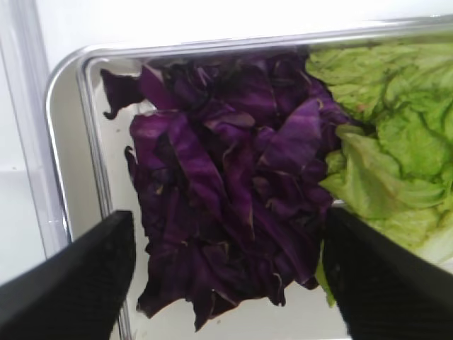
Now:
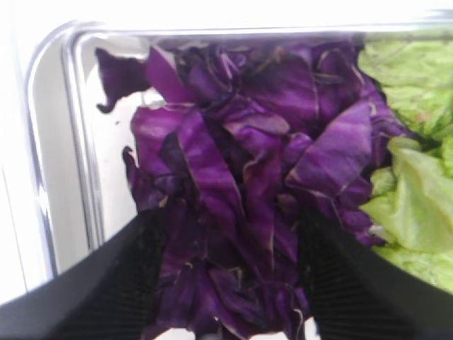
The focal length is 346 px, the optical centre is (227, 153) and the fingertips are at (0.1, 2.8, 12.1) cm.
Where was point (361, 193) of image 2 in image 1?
[317, 171]
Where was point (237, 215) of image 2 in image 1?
[221, 197]
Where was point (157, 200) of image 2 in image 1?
[155, 188]
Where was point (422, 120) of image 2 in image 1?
[362, 110]
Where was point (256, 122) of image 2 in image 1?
[229, 119]
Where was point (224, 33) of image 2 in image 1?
[197, 52]
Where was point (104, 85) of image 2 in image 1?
[108, 97]
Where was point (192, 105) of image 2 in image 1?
[178, 110]
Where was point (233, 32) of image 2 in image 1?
[204, 50]
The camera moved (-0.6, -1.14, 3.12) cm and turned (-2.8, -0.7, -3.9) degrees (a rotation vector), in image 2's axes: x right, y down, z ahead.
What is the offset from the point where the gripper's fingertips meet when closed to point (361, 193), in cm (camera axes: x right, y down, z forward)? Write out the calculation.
Same point in image 1: (317, 171)
Lens distortion: small
With the camera's turn undone = (317, 171) rotated by (2.8, 0.7, 3.9) degrees = (320, 160)
Disparity in x = 320 − 361 = -41 px
Pixels from centre = 320 − 227 = 93 px
Depth = (focal length × move right − pixels from centre × move ahead) / disparity = (346 × (-0.6) − 93 × 3.12) / (-41) = (-207.6 − 290.16) / (-41) = -497.76 / (-41) = 12.1 cm
Right of the camera = (x − centre x) × depth / focal length = (361 − 227) × 12.1 / 346 = 4.7 cm
Down from the camera = (y − centre y) × depth / focal length = (193 − 153) × 12.1 / 346 = 1.4 cm
Offset = (right, down, depth) − fingertips = (4.7, 1.4, 12.1) − (0.1, 2.8, 12.1) = (4.6, -1.4, 0.0) cm
Between the fingers? maybe
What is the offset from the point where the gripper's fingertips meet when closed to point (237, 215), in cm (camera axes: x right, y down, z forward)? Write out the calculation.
Same point in image 1: (221, 197)
Lens distortion: small
With the camera's turn undone = (221, 197) rotated by (2.8, 0.7, 3.9) degrees = (223, 180)
Disparity in y = 180 − 215 = -35 px
Pixels from centre = 180 − 153 = 27 px
Depth = (focal length × move down − pixels from centre × move ahead) / disparity = (346 × (-1.14) − 27 × 3.12) / (-35) = (-394.44 − 84.24) / (-35) = -478.68 / (-35) = 13.7 cm
Right of the camera = (x − centre x) × depth / focal length = (237 − 227) × 13.7 / 346 = 0.4 cm
Down from the camera = (y − centre y) × depth / focal length = (215 − 153) × 13.7 / 346 = 2.5 cm
Offset = (right, down, depth) − fingertips = (0.4, 2.5, 13.7) − (0.1, 2.8, 12.1) = (0.3, -0.3, 1.6) cm
Between the fingers? no
